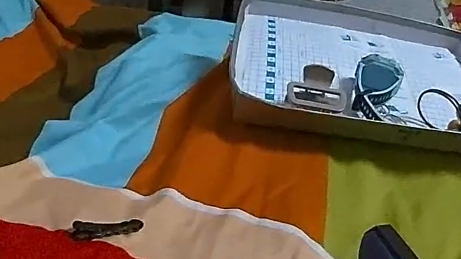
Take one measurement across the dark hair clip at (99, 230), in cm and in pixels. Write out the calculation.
Physical span ≈ 6.1 cm
Opposite edges: (64, 231), (141, 229)
Span in pixels = sqrt((141 - 64)^2 + (231 - 229)^2) = 77 px
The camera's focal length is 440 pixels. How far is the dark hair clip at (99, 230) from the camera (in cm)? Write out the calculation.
Depth = focal length * physical span / span in pixels = 440 * 6.1 / 77 = 34.9 cm
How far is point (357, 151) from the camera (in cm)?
42.0
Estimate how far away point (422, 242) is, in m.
0.354
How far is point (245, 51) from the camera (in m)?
0.522
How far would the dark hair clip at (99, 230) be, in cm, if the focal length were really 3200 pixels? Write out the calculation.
Depth = focal length * physical span / span in pixels = 3200 * 6.1 / 77 = 253.5 cm
